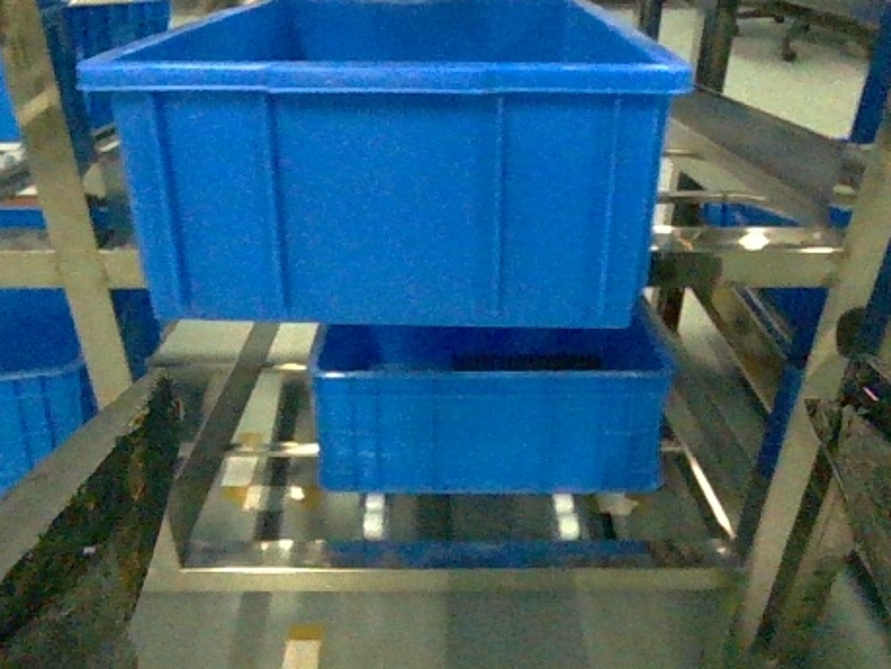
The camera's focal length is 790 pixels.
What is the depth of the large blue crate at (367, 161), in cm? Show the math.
Physical size: about 31.3 cm
Edges: (125, 161), (658, 161)
Apparent size = 658 - 125 = 533 px
Depth = focal length * physical size / apparent size = 790 * 31.3 / 533 = 46.4 cm
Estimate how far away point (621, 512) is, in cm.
121.9
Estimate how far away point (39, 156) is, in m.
0.602
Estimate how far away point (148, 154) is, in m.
0.460
